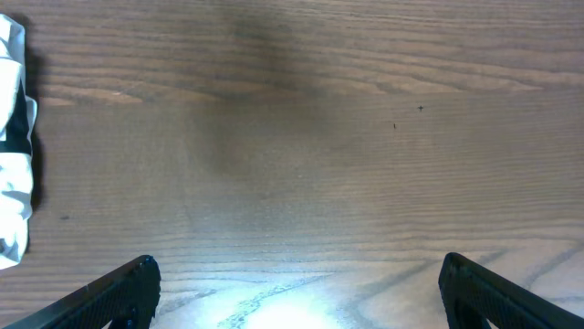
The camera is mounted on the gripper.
How far forward must the end effector still travel before its fingertips draw even with the white cloth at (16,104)? In cm, please. A rough figure will do. Digits only.
17
side-to-side offset of the white cloth from fingertips
In cm, please. A rough figure will do. Digits only. Count right as positive.
-23
